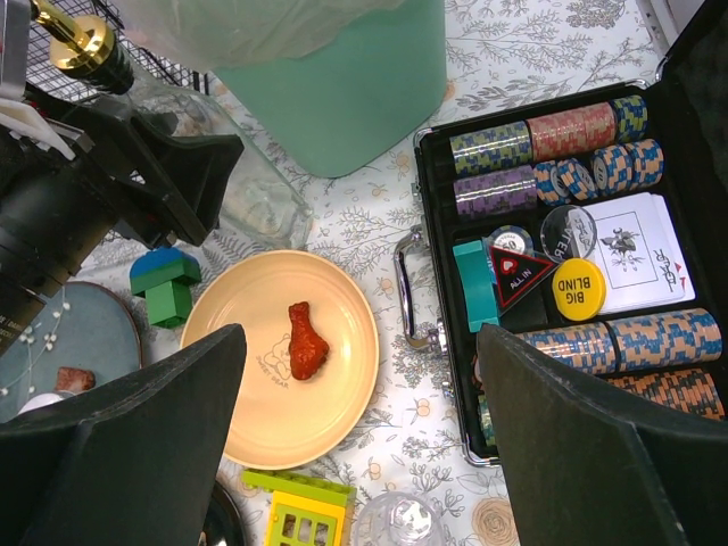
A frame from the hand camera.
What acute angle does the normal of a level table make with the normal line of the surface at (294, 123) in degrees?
89
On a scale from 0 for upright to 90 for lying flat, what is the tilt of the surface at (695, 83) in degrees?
10
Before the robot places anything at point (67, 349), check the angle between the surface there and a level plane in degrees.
3
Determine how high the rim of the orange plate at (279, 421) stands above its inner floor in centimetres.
2.2
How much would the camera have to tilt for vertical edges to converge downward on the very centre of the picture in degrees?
21
